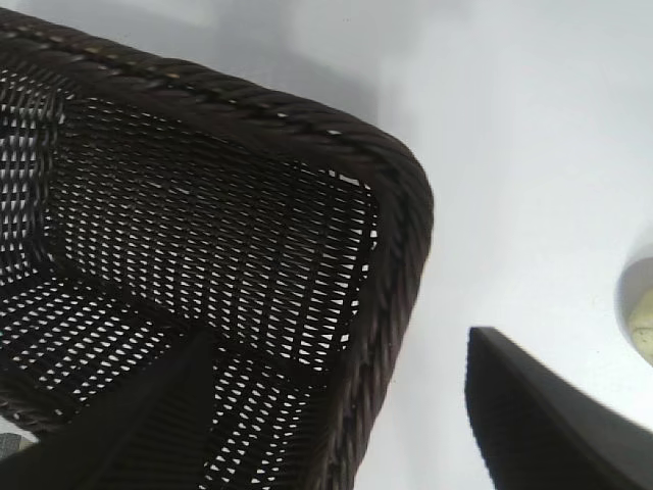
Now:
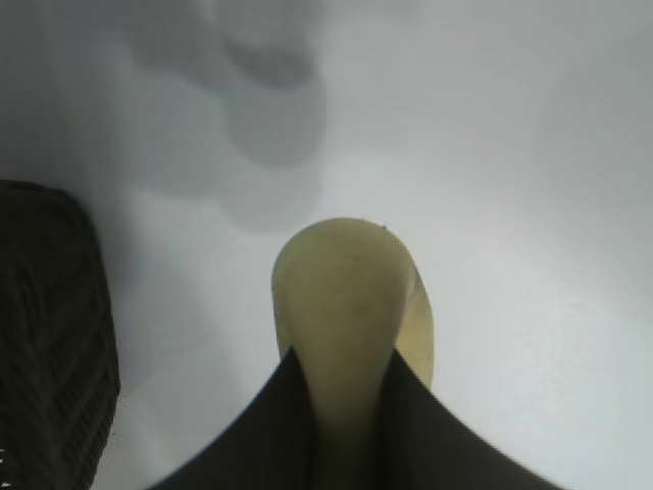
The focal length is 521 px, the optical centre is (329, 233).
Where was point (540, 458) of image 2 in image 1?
out of view
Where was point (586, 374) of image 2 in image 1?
out of view
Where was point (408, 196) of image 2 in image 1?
out of view
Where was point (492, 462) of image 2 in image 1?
on the gripper
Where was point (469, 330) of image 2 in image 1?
out of view
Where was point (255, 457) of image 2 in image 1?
on the gripper
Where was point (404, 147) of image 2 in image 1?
out of view
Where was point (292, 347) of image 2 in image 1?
on the gripper
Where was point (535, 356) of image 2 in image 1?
out of view
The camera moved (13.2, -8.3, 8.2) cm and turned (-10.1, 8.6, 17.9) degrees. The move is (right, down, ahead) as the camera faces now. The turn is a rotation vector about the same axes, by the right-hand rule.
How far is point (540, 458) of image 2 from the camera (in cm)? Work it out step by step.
Same point in image 1: out of view, so can't triangulate
Depth ≈ 27.1 cm
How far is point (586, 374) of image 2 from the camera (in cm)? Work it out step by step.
Same point in image 1: out of view, so can't triangulate
Depth ≈ 25.9 cm
